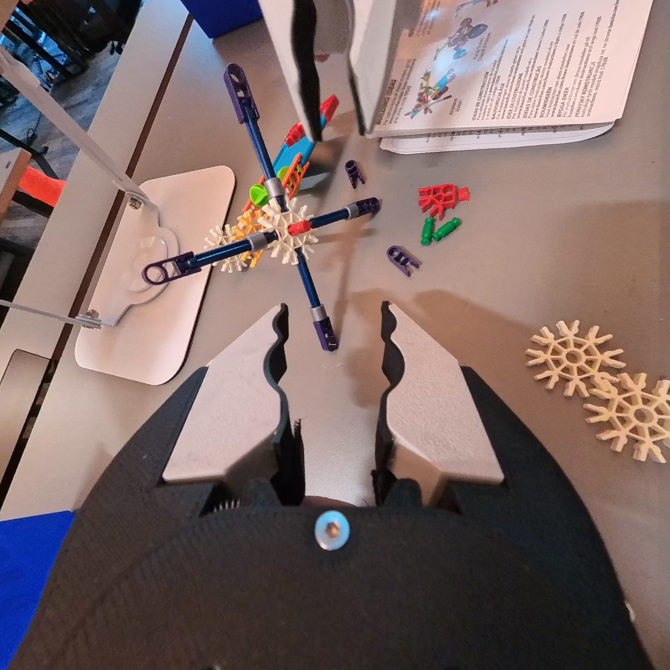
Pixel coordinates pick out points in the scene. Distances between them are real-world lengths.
The spot at pixel (x=289, y=287) and the spot at pixel (x=66, y=104): distance?
462.1 centimeters
Work out whether the spot at pixel (x=25, y=118) or the spot at pixel (x=216, y=185) is the more distant one.
the spot at pixel (x=25, y=118)
So how far is the spot at pixel (x=216, y=185) from the spot at pixel (x=107, y=321)?
17.9 centimeters
Farther one, the spot at pixel (x=107, y=321) or the spot at pixel (x=289, y=287)?
the spot at pixel (x=107, y=321)
How far into the scene is the spot at pixel (x=330, y=42), counting from the camera?
15.2 centimeters
